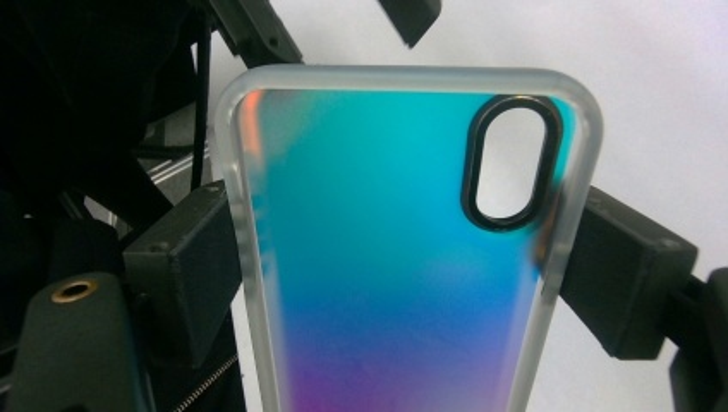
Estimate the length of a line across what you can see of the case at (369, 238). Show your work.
Physical size ≈ 7.2 cm
Edges: (237, 238), (574, 238)
Size in the image = 574 − 237 = 337 px
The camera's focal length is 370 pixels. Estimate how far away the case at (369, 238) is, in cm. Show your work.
Depth = focal length × physical size ÷ size in the image = 370 × 7.2 ÷ 337 = 7.9 cm
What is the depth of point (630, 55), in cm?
26.9
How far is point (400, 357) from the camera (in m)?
0.10
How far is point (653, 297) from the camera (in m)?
0.07
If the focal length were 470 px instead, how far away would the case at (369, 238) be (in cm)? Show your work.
Depth = focal length × physical size ÷ size in the image = 470 × 7.2 ÷ 337 = 10.0 cm
